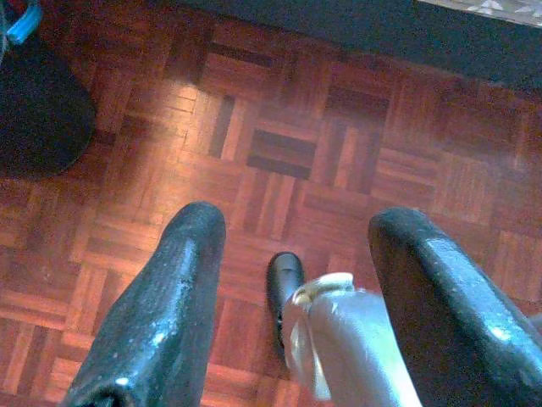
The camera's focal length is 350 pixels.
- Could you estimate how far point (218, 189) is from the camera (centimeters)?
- About 66.0 cm.
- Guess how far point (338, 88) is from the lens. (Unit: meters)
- About 0.699 m.
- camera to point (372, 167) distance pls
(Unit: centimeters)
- About 68.9 cm.
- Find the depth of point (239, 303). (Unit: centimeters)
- About 64.0 cm.
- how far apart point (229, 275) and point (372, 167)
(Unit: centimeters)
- About 35.3 cm.
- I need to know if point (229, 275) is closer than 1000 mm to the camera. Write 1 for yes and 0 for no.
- 1
